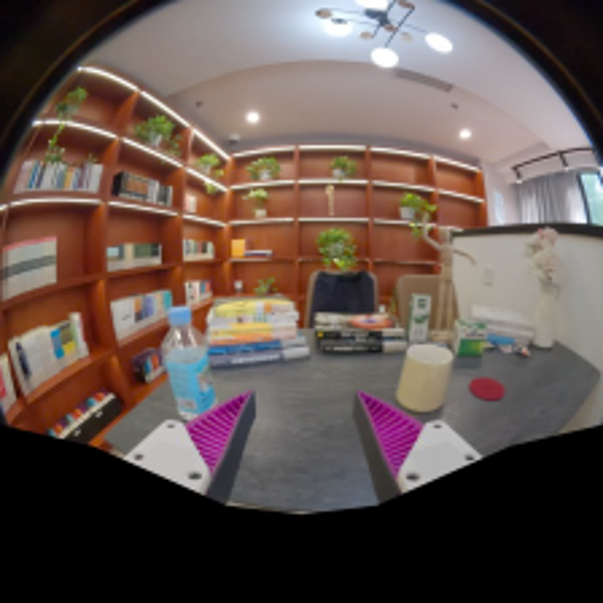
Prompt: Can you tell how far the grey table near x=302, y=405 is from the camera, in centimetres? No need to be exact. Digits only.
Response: 35

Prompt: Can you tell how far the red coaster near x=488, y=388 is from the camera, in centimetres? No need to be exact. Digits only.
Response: 31

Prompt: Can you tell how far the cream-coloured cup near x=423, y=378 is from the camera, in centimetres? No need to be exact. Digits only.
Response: 30

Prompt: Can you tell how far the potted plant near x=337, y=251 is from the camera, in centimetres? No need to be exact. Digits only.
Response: 240

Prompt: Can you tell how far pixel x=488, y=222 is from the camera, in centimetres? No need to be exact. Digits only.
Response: 201

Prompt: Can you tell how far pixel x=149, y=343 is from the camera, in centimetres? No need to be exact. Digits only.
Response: 166

